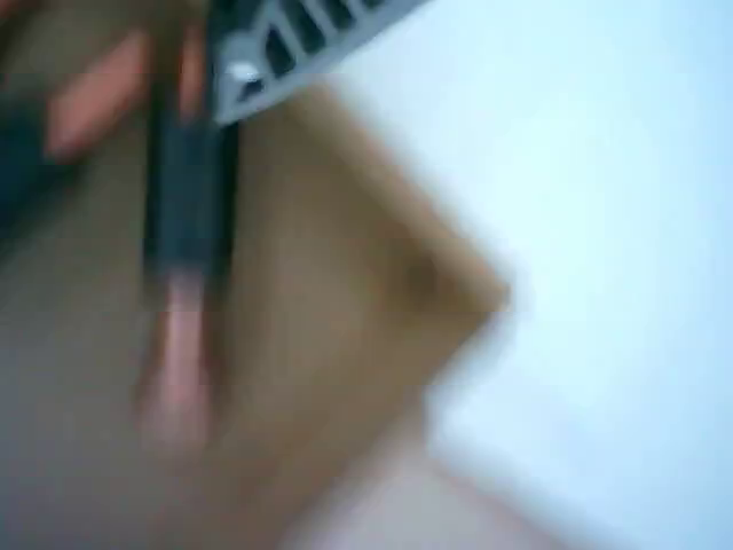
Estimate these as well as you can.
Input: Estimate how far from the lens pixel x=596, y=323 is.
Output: Looks like 24.2 cm.
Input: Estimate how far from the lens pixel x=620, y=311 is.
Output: Looks like 24.4 cm.
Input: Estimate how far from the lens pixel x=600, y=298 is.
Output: Looks like 24.6 cm.
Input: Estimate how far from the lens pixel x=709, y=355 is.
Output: Looks like 23.7 cm.
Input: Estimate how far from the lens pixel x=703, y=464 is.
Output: Looks like 22.1 cm.
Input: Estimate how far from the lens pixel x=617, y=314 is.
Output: Looks like 24.4 cm.
